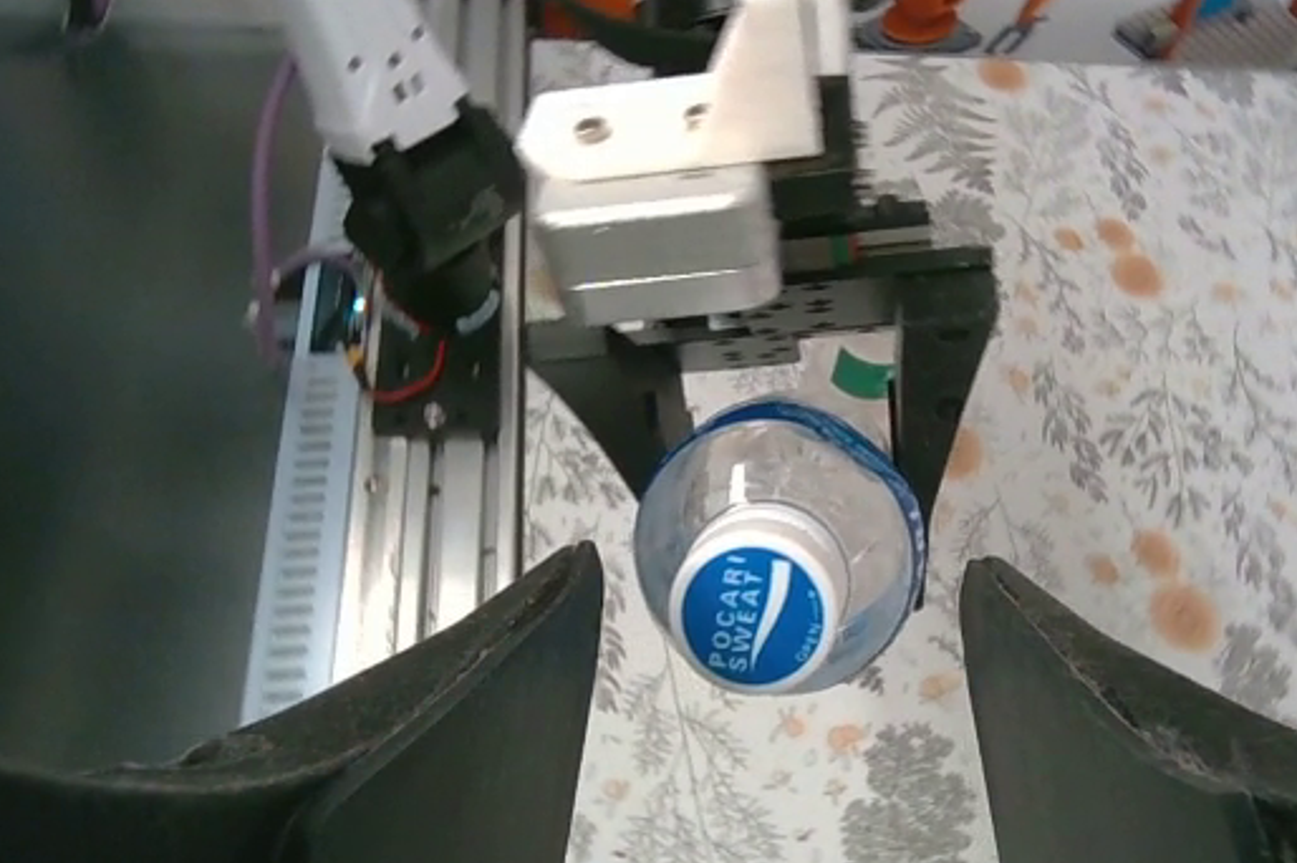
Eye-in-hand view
The real width of the cap at pixel (x=763, y=584) is roughly 2.9 cm.
The width of the bottle at pixel (x=778, y=526) is 5.8 cm.
The z-distance from the camera to the cap at pixel (x=763, y=584) is 17.0 cm.
